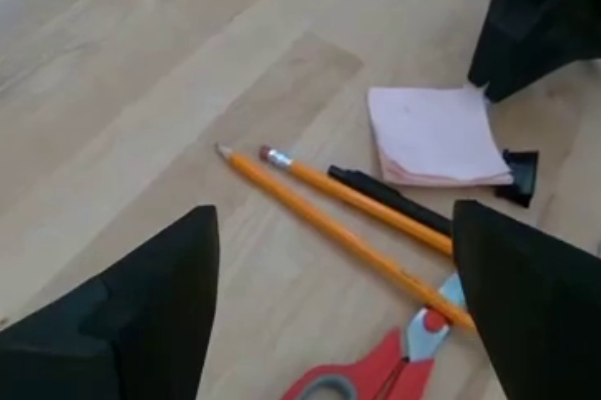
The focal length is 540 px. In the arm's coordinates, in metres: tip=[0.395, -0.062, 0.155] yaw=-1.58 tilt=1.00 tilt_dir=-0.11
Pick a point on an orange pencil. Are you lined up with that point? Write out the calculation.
Orange pencil: at (427, 294)
Going straight down, the gripper lands at: (253, 386)
Gap right in the image ≈ 0.084 m
Gap up in the image ≈ 0.043 m
Image right, in the arm's axes = (cos(yaw), sin(yaw)) = (cos(-1.58), sin(-1.58)) = (-0.009, -1.000)
Image up, in the arm's axes = (-sin(yaw), cos(yaw)) = (1.000, -0.009)
Move = gap right * image right + gap up * image up = 0.084 * (-0.009, -1.000) + 0.043 * (1.000, -0.009) = (0.042, -0.084) m
Target = tip + move = (0.395, -0.062) + (0.042, -0.084) = (0.437, -0.146) m
Length of the move = sqrt(0.042^2 + (-0.084)^2) = 0.094 m
Lined up (within 0.02 m)? 0.094 >= 0.02, so no
